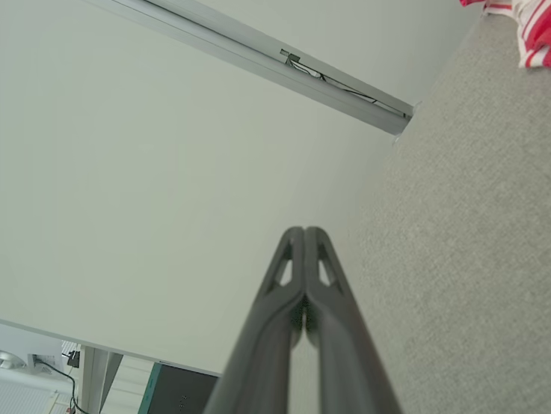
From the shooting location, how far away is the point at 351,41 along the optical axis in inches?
23.83

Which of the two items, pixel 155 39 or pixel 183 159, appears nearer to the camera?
pixel 155 39

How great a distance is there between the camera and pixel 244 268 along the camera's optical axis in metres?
0.937

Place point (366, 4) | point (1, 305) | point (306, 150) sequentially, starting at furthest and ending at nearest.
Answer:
point (1, 305), point (306, 150), point (366, 4)

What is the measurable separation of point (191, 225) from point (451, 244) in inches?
27.84

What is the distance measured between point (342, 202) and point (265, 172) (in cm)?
17.9

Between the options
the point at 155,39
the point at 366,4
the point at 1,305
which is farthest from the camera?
the point at 1,305

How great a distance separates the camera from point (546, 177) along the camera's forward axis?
0.176 meters

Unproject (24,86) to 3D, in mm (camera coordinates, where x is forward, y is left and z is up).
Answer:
(701, 456, 219)

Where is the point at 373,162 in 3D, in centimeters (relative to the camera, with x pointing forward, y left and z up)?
(73.1, -19.9, 9.2)

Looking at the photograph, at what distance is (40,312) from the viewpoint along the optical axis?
109.5cm

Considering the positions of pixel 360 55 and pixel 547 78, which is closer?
pixel 547 78

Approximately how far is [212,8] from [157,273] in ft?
2.121

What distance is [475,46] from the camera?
0.307 m

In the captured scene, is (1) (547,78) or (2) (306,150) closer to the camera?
(1) (547,78)

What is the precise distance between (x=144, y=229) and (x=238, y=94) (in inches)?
15.93

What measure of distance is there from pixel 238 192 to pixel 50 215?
0.444 metres

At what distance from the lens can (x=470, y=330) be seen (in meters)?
0.190

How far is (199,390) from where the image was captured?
230.3 cm

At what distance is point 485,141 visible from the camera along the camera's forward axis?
9.24 inches

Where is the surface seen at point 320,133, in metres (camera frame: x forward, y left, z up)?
(0.707, -0.087, 0.142)

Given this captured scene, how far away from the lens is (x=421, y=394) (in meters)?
0.208

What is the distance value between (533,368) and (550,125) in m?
0.128
